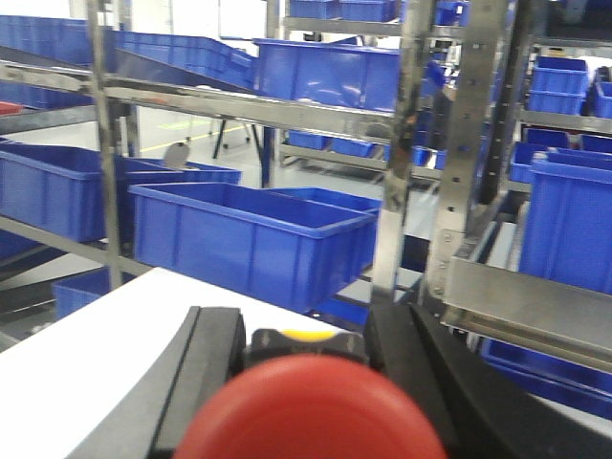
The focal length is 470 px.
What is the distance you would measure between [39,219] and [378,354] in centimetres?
128.4

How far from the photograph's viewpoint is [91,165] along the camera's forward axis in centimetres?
154.2

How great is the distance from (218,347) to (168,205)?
93.5 centimetres

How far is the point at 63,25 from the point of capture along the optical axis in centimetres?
170.5

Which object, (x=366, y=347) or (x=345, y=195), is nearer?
(x=366, y=347)

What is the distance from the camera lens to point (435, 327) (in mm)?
104

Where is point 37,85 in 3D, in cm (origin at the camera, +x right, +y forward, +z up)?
(-59.4, 106.3, 28.8)

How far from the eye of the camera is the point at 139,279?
2.893ft

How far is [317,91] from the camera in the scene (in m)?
1.189

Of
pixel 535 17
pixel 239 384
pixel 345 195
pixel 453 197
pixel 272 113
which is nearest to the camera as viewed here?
pixel 239 384

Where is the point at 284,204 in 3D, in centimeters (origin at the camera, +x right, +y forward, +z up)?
(-5.3, 123.1, 2.7)

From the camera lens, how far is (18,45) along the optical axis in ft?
5.600

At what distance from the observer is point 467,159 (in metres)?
0.714

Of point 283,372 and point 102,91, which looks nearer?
point 283,372

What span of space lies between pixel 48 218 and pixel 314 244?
0.721m

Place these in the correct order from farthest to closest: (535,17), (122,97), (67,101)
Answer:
(67,101), (535,17), (122,97)

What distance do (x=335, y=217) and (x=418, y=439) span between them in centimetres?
110.1

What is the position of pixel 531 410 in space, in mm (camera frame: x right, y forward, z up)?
(37, 77, -32)

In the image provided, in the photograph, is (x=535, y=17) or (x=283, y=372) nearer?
(x=283, y=372)

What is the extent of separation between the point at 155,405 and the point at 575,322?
63.3 cm

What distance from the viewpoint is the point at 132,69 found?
40.68 inches

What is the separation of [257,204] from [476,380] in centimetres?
119.4

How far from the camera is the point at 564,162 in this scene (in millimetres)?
954
